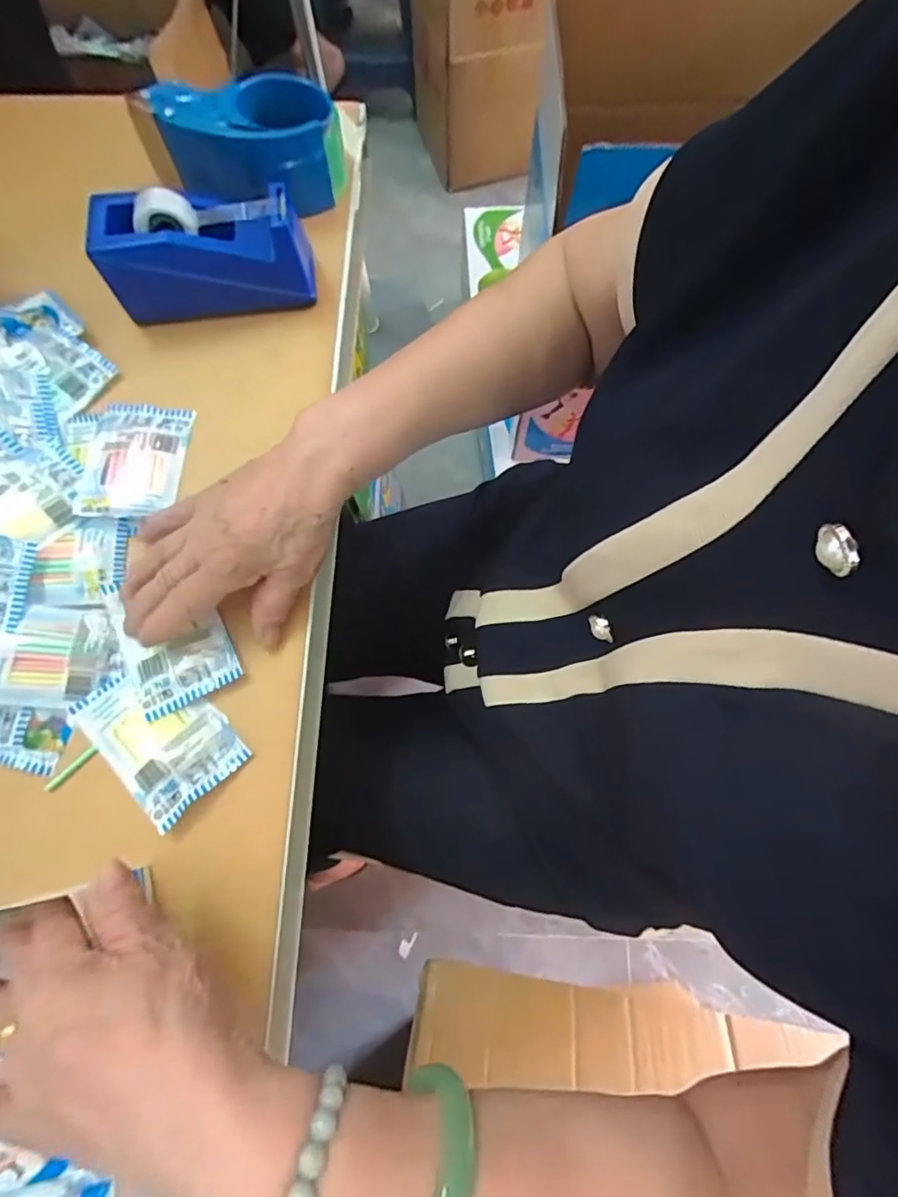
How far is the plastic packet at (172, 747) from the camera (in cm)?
34.1
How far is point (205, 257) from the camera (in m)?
0.39
